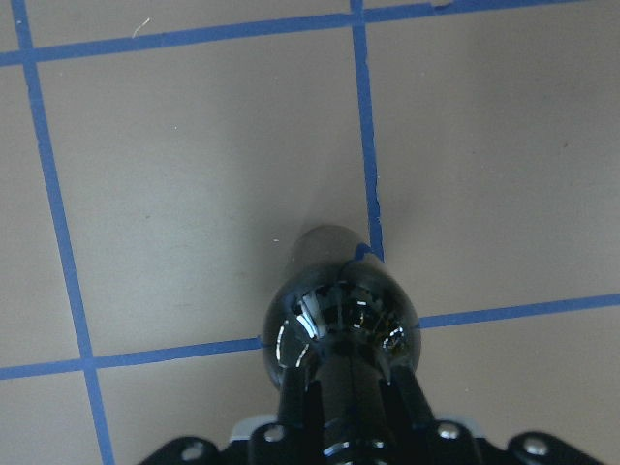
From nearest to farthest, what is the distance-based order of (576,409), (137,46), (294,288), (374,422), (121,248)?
(374,422) < (294,288) < (137,46) < (121,248) < (576,409)

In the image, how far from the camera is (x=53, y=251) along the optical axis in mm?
348

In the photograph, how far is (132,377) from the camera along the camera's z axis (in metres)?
0.367

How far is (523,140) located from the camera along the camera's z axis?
344mm

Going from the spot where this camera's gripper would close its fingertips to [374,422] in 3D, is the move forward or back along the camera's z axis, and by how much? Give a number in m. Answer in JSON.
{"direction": "back", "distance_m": 0.038}

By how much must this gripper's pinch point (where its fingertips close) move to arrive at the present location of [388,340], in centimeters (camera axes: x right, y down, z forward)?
(1.8, -1.4, 2.2)

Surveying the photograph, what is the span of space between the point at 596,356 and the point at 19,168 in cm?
48.5

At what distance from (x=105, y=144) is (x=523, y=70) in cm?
31.9

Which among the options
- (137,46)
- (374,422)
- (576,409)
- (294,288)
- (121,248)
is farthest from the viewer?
(576,409)

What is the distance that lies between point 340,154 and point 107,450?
31.5cm

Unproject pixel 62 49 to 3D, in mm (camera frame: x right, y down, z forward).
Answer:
(-183, -132, 324)

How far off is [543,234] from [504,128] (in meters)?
0.091

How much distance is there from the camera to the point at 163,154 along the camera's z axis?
33.8 centimetres

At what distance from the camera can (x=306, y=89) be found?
13.12 inches

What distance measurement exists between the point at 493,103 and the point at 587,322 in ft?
0.646

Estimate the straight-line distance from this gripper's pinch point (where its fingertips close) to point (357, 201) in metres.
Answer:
0.206

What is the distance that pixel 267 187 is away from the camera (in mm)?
344

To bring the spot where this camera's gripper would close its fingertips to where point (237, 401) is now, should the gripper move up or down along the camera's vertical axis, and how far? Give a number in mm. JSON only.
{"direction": "down", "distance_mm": 83}

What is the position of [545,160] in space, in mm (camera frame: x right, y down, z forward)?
(179, -55, 346)

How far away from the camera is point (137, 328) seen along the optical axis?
14.19 inches

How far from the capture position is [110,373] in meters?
0.366

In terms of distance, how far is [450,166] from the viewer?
1.133ft

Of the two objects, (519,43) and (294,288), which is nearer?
(294,288)

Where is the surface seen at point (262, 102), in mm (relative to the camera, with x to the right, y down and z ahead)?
(-39, -96, 334)

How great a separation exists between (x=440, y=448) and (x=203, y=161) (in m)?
0.280

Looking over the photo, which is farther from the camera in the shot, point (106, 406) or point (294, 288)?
point (106, 406)
